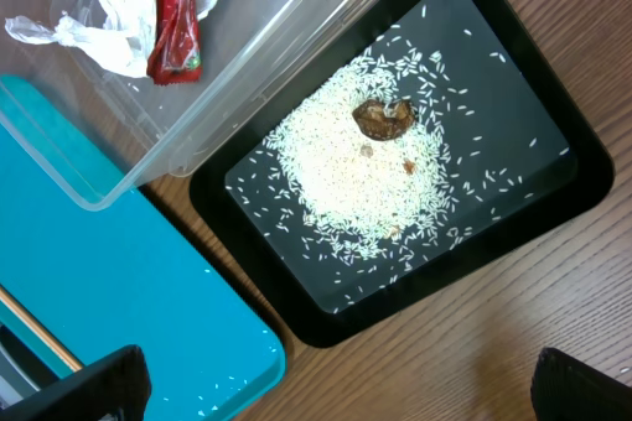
- gripper tip distance to the black tray at (x=569, y=185): 261 mm
